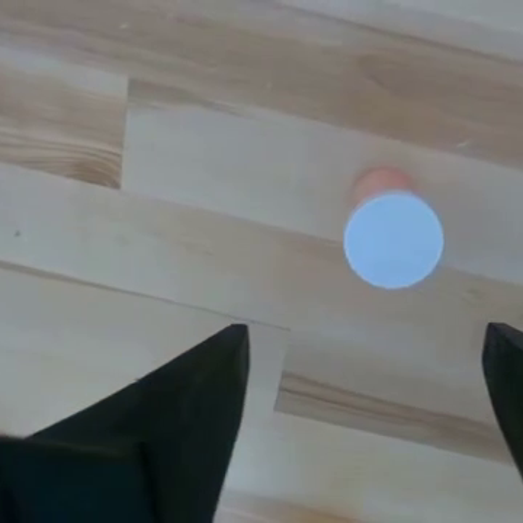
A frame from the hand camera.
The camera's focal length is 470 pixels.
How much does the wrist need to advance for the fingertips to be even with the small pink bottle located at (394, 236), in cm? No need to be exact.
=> 3
